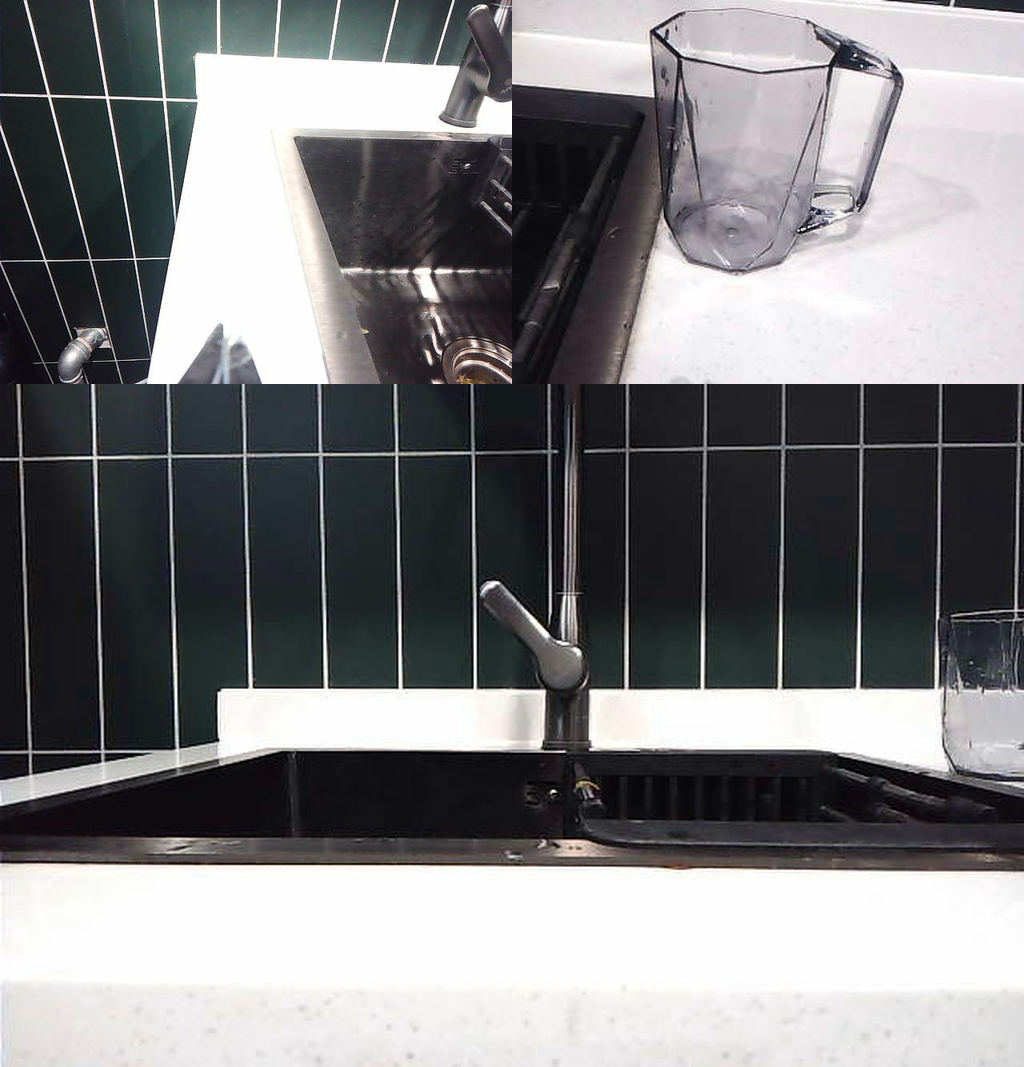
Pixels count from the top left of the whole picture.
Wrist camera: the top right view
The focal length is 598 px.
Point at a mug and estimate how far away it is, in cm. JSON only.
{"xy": [752, 141], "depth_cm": 23.4}
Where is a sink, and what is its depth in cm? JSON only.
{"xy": [593, 293], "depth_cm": 24.7}
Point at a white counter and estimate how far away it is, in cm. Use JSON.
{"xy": [982, 293], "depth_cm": 27.9}
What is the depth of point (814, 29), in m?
0.263
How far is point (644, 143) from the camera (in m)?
0.363
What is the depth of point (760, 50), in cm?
27.3
